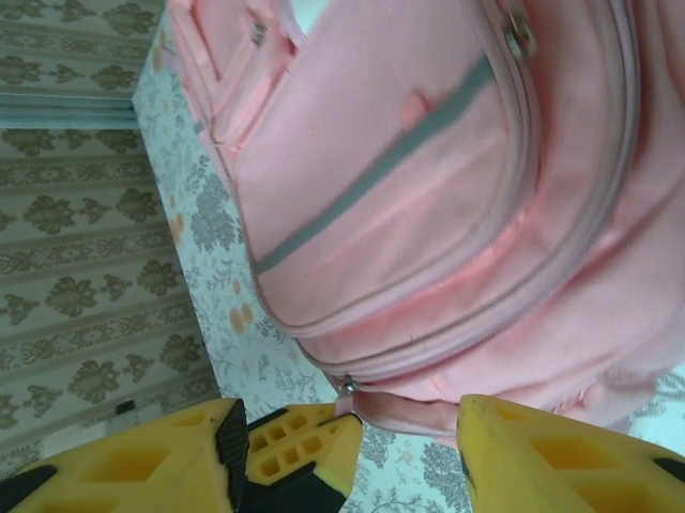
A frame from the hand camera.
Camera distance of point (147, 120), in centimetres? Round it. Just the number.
69

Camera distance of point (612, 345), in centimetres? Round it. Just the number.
15

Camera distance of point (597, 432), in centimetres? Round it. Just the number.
7

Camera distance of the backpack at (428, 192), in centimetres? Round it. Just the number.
18

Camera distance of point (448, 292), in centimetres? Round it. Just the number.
18

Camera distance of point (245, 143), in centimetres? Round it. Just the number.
31

